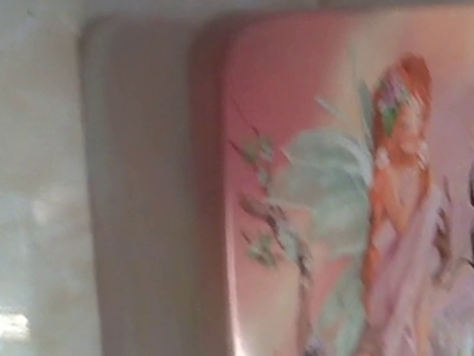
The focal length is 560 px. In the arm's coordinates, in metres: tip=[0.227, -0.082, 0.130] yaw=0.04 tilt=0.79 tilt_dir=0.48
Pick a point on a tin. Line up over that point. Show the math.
Tin: at (376, 227)
Going straight down, the gripper lands at: (10, 167)
Gap right in the picture: about 0.082 m
Gap up in the picture: about -0.016 m
Picture right, in the arm's axes = (cos(yaw), sin(yaw)) = (cos(0.04), sin(0.04)) = (0.999, 0.040)
Picture up, in the arm's axes = (-sin(yaw), cos(yaw)) = (-0.040, 0.999)
Move = gap right * picture right + gap up * picture up = 0.082 * (0.999, 0.040) + (-0.016) * (-0.040, 0.999) = (0.083, -0.013) m
New position = tip + move = (0.227, -0.082) + (0.083, -0.013) = (0.310, -0.095) m
Distance to move = sqrt(0.083^2 + (-0.013)^2) = 0.084 m
Lined up already (within 0.02 m)? 0.084 >= 0.02, so no
